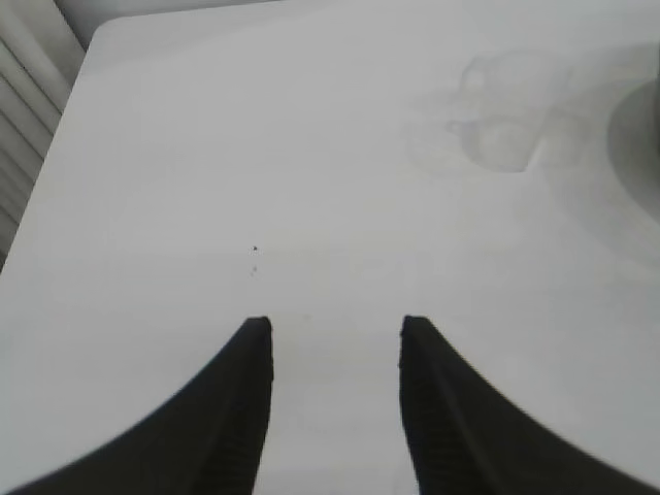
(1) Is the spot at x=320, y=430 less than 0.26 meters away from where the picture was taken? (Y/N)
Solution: N
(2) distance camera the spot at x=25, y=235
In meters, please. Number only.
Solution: 0.468
